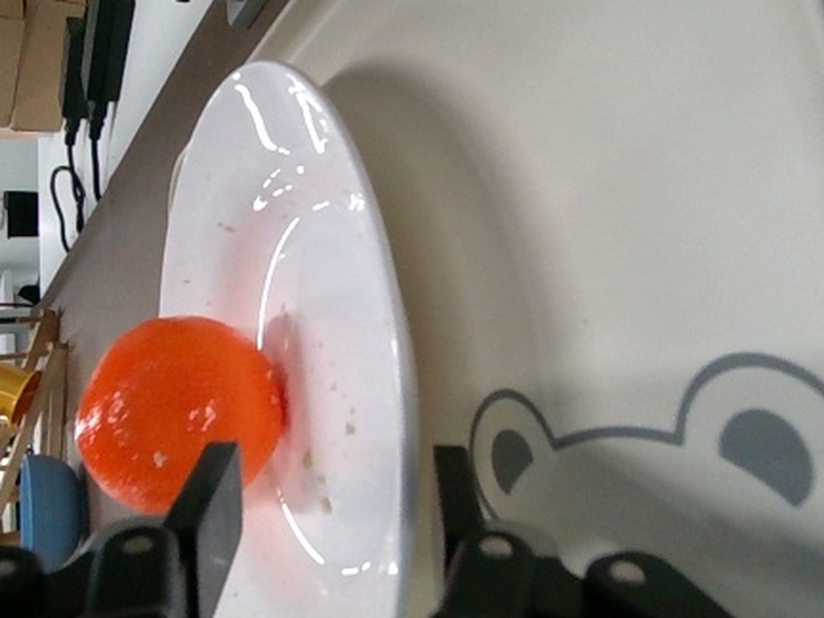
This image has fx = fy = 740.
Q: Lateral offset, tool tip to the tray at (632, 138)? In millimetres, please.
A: 62 millimetres to the right
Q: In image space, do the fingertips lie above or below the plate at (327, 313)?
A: below
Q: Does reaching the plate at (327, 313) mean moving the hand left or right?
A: left
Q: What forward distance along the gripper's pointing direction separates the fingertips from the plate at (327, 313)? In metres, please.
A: about 0.112 metres
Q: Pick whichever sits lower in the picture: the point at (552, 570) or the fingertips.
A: the point at (552, 570)
